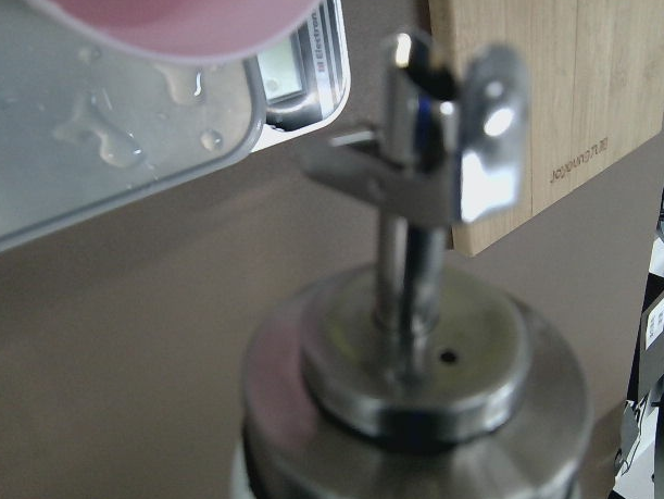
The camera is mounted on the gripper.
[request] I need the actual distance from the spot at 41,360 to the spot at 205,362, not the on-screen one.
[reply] Just about 0.078 m.
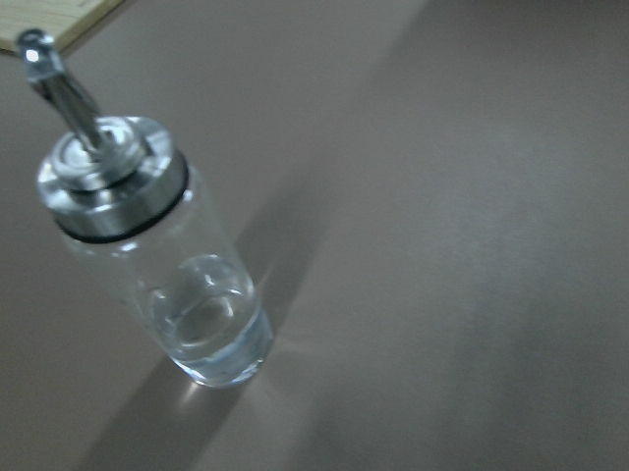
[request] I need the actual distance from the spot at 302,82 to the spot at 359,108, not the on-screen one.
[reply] Just about 0.072 m.
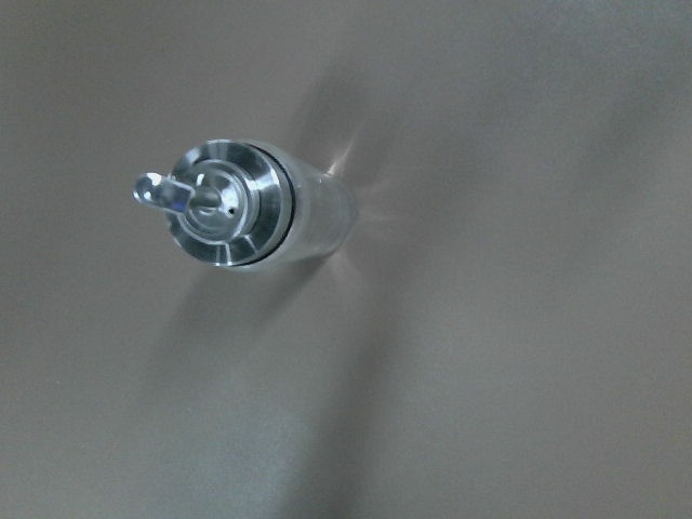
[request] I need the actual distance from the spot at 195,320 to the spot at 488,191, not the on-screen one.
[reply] Just about 0.237 m.
